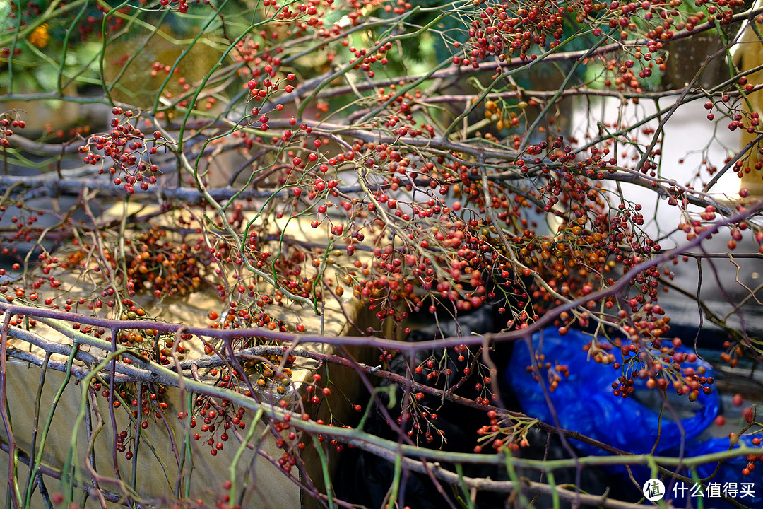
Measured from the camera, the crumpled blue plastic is 74.3 cm away.
